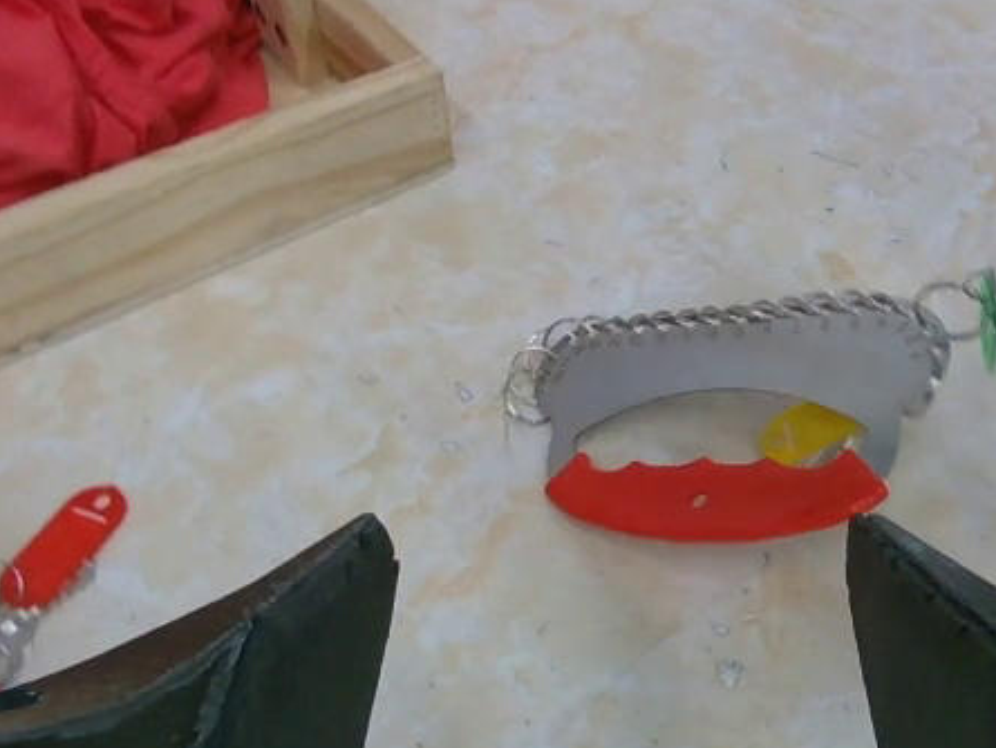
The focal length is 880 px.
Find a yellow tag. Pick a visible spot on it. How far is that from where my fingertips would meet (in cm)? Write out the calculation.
Where the fingertips would meet: pixel (621, 537), depth ≈ 14.9 cm
Yellow tag: pixel (811, 428), depth ≈ 30.1 cm
Forward = object depth - fingertip depth = 30.1 - 14.9 = 15.2 cm
Right of the fingertips ≈ 6.6 cm
Down from the fingertips ≈ -1.8 cm
Distance = sqrt(forward^2 + right^2 + down^2) = sqrt(15.2^2 + 6.6^2 + (-1.8)^2) = 16.7 cm
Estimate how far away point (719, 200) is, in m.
0.41
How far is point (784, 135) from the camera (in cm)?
44.5
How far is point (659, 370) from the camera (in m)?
0.30
